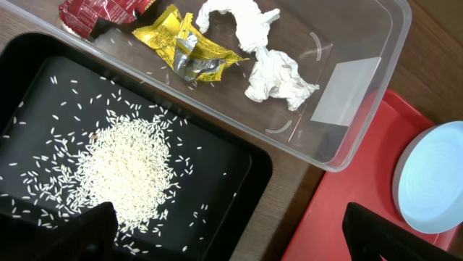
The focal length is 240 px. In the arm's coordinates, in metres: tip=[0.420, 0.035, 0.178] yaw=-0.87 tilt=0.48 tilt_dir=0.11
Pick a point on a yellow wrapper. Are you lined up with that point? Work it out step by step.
Yellow wrapper: pixel (161, 35)
Spot straight below the gripper: (186, 151)
Gap right in the picture ≈ -0.028 m
Gap up in the picture ≈ 0.124 m
Picture right, in the arm's axes = (cos(yaw), sin(yaw)) = (cos(-0.87), sin(-0.87)) = (0.645, -0.764)
Picture up, in the arm's axes = (-sin(yaw), cos(yaw)) = (0.764, 0.645)
Move = gap right × picture right + gap up × picture up = -0.028 × (0.645, -0.764) + 0.124 × (0.764, 0.645) = (0.077, 0.101) m
Goal = tip + move = (0.420, 0.035) + (0.077, 0.101) = (0.497, 0.136) m
Distance to move = √(0.077² + 0.101²) = 0.127 m
Lined up (within 0.02 m)? 0.127 ≥ 0.02, so no
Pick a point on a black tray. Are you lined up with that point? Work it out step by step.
Black tray: pixel (37, 58)
Spot straight below the gripper: (186, 151)
Gap right in the picture ≈ -0.141 m
Gap up in the picture ≈ 0.094 m
Picture right, in the arm's axes = (cos(yaw), sin(yaw)) = (cos(-0.87), sin(-0.87)) = (0.645, -0.764)
Picture up, in the arm's axes = (-sin(yaw), cos(yaw)) = (0.764, 0.645)
Move = gap right × picture right + gap up × picture up = -0.141 × (0.645, -0.764) + 0.094 × (0.764, 0.645) = (-0.019, 0.168) m
Goal = tip + move = (0.420, 0.035) + (-0.019, 0.168) = (0.401, 0.203) m
Distance to move = √((-0.019)² + 0.168²) = 0.169 m
Lined up (within 0.02 m)? 0.169 ≥ 0.02, so no
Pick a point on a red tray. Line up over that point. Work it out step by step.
Red tray: pixel (360, 185)
Spot straight below the gripper: (186, 151)
Gap right in the picture ≈ 0.259 m
Gap up in the picture ≈ -0.062 m
Picture right, in the arm's axes = (cos(yaw), sin(yaw)) = (cos(-0.87), sin(-0.87)) = (0.645, -0.764)
Picture up, in the arm's axes = (-sin(yaw), cos(yaw)) = (0.764, 0.645)
Move = gap right × picture right + gap up × picture up = 0.259 × (0.645, -0.764) + (-0.062) × (0.764, 0.645) = (0.120, -0.238) m
Goal = tip + move = (0.420, 0.035) + (0.120, -0.238) = (0.540, -0.203) m
Distance to move = √(0.120² + (-0.238)²) = 0.267 m
Lined up before moving (within 0.02 m)? 0.267 ≥ 0.02, so no
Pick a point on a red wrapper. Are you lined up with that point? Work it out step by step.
Red wrapper: pixel (81, 13)
Spot straight below the gripper: (186, 151)
Gap right in the picture ≈ -0.099 m
Gap up in the picture ≈ 0.134 m
Picture right, in the arm's axes = (cos(yaw), sin(yaw)) = (cos(-0.87), sin(-0.87)) = (0.645, -0.764)
Picture up, in the arm's axes = (-sin(yaw), cos(yaw)) = (0.764, 0.645)
Move = gap right × picture right + gap up × picture up = -0.099 × (0.645, -0.764) + 0.134 × (0.764, 0.645) = (0.039, 0.162) m
Goal = tip + move = (0.420, 0.035) + (0.039, 0.162) = (0.459, 0.197) m
Distance to move = √(0.039² + 0.162²) = 0.167 m
Lined up (within 0.02 m)? 0.167 ≥ 0.02, so no
